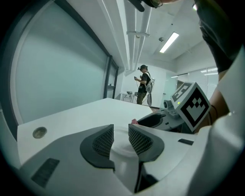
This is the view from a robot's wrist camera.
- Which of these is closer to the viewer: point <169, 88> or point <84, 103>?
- Closer: point <84, 103>
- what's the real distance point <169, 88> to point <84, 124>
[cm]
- I'd say 425 cm.
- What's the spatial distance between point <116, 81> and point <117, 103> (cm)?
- Roughly 189 cm.
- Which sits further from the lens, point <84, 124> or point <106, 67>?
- Point <106, 67>, it's more distant.
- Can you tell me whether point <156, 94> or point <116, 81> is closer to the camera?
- The nearer one is point <116, 81>.
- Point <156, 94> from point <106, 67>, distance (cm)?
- Around 314 cm, point to point.
